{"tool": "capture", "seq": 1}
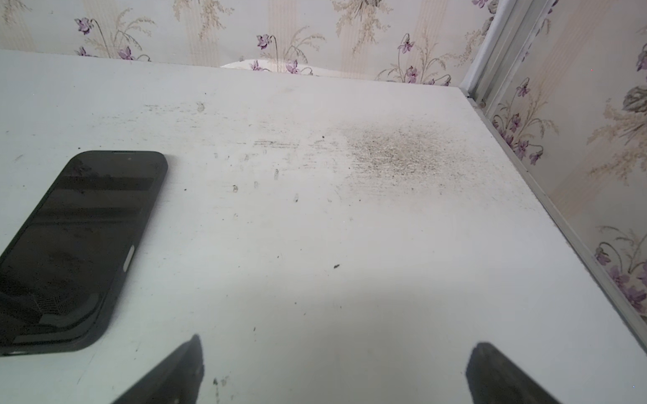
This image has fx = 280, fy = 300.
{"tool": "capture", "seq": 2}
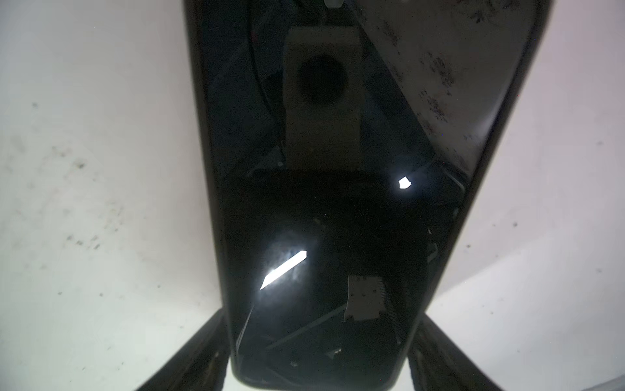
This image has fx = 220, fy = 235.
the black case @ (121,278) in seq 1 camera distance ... 7.3 in
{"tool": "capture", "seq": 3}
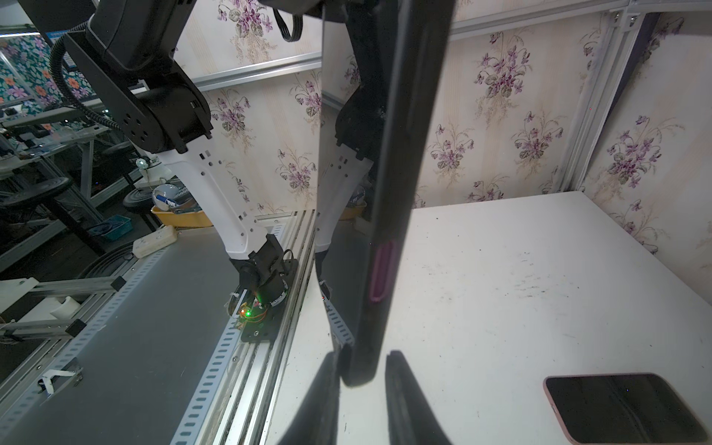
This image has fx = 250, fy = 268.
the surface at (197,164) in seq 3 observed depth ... 14.1 in
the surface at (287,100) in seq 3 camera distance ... 24.9 in
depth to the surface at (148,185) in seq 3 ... 44.4 in
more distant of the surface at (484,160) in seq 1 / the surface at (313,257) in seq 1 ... the surface at (484,160) in seq 1
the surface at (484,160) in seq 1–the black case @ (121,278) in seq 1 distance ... 13.6 in
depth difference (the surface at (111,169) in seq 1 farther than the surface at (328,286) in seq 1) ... 1.6 in
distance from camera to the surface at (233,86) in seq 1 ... 14.2 in
